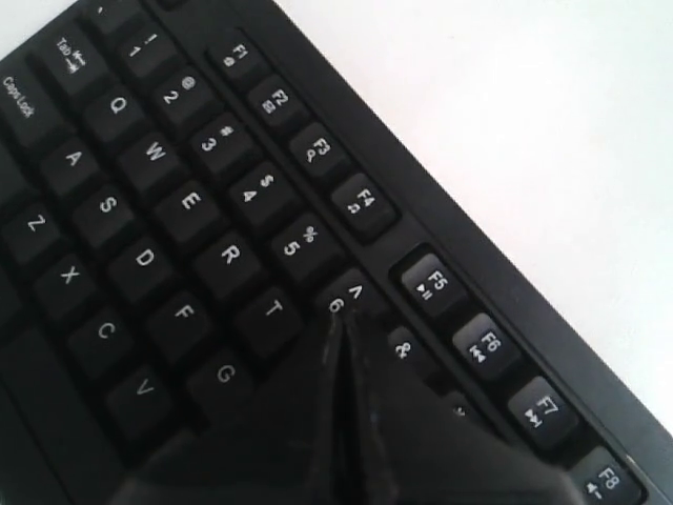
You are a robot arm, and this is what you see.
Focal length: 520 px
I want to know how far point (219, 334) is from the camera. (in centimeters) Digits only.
13.5
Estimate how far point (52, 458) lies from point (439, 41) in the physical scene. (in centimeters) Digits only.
16.4
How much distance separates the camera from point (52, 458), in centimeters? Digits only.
13.3
